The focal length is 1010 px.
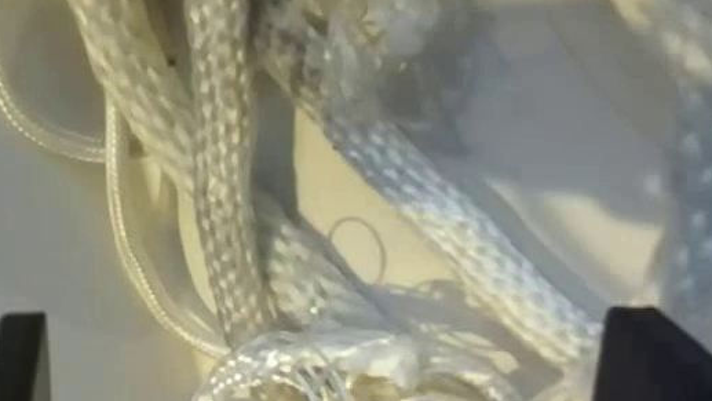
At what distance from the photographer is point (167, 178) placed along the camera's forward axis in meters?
0.272

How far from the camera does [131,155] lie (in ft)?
0.874

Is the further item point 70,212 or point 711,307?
point 70,212

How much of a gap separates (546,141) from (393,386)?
0.064m

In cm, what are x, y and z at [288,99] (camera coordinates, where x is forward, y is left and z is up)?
(23.1, 1.5, 2.3)

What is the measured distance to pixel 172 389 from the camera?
0.303 m

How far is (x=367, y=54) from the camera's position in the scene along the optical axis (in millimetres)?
214

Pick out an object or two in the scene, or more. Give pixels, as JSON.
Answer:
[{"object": "string", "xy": [216, 48]}]

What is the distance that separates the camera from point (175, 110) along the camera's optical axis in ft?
0.799

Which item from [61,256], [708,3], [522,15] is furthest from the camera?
[61,256]

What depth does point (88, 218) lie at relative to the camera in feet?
0.901

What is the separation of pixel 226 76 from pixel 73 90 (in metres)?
0.055

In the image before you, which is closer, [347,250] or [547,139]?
[547,139]

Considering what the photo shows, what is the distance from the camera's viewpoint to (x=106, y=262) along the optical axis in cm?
28.1

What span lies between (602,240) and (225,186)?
0.083 m

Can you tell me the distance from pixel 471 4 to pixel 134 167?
0.105m

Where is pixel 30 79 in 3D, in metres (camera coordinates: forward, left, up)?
(0.248, 0.082, 0.031)

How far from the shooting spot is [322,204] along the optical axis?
0.243 meters
